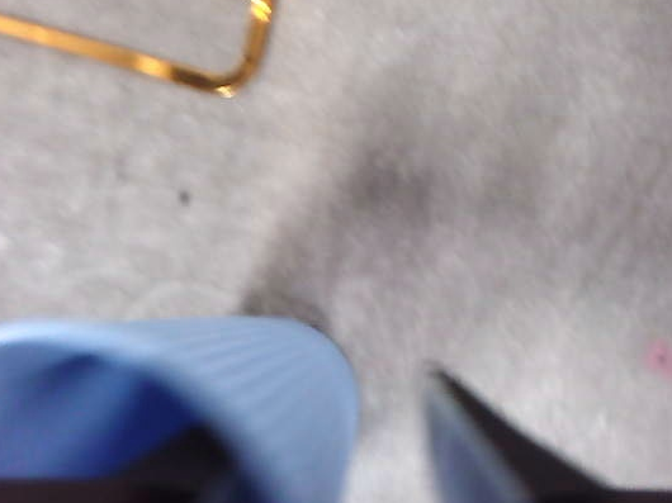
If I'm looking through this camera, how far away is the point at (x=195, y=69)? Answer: The depth is 7.7 inches.
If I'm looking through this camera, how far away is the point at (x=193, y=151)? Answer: The depth is 7.8 inches.
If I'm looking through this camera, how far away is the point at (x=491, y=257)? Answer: The depth is 7.0 inches.
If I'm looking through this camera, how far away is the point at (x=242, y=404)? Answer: The depth is 4.1 inches.
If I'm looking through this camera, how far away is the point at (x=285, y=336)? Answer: The depth is 6.5 inches.
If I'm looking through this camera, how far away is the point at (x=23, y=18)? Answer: The depth is 8.3 inches.
